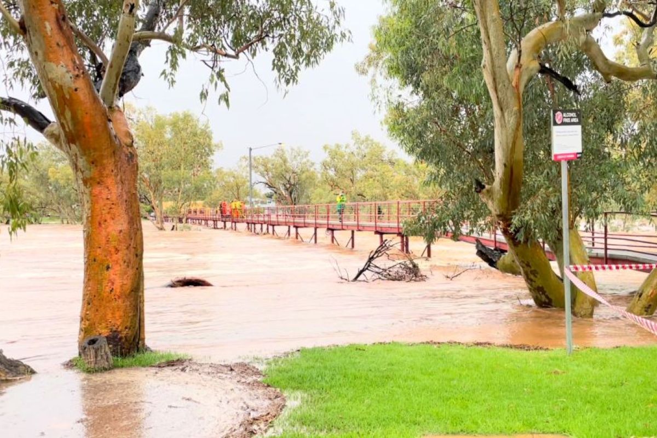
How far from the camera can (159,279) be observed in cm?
1811

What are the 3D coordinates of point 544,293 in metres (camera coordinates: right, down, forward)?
(3.77, 1.30, 11.02)

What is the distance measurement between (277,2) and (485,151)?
4.63 metres

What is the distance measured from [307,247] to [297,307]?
1895 cm

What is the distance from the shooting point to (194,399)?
499cm

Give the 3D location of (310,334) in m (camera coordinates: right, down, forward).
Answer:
(-0.27, 1.70, 9.31)

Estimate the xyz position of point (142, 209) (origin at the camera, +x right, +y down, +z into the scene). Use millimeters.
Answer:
(-21716, -1052, 73438)

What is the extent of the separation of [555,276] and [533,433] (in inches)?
302

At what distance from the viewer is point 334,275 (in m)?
18.3

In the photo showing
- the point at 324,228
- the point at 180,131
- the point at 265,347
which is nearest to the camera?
the point at 265,347

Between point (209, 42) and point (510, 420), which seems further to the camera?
point (209, 42)

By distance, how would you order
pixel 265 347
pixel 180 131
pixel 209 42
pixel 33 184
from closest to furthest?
1. pixel 265 347
2. pixel 209 42
3. pixel 180 131
4. pixel 33 184

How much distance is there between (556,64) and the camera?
406 inches

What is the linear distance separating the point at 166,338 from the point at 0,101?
14.7 ft

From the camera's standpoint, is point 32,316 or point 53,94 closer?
point 53,94

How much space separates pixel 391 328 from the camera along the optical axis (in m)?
9.77

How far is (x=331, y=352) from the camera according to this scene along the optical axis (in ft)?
22.2

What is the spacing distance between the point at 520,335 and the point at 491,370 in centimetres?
362

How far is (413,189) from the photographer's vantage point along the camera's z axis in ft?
153

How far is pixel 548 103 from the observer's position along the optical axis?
10484 millimetres

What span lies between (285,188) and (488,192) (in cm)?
5662

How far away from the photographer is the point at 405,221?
11.7 metres

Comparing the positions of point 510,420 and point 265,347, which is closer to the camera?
point 510,420
